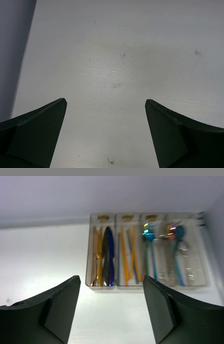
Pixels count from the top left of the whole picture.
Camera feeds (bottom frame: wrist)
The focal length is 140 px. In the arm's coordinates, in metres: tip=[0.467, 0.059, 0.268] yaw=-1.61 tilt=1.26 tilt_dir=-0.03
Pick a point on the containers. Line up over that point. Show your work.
Containers: at (88, 279)
Going straight down, the gripper lands at: (114, 303)
Offset right in the image ≈ -0.081 m
Offset up in the image ≈ 0.070 m
Image right, in the arm's axes = (cos(yaw), sin(yaw)) = (cos(-1.61), sin(-1.61)) = (-0.039, -0.999)
Image up, in the arm's axes = (-sin(yaw), cos(yaw)) = (0.999, -0.039)
Move = offset right × image right + offset up × image up = -0.081 × (-0.039, -0.999) + 0.070 × (0.999, -0.039) = (0.073, 0.078) m
New position = tip + move = (0.467, 0.059) + (0.073, 0.078) = (0.540, 0.137) m
Length of the move = √(0.073² + 0.078²) = 0.107 m
Already lined up (within 0.02 m)? 0.107 ≥ 0.02, so no
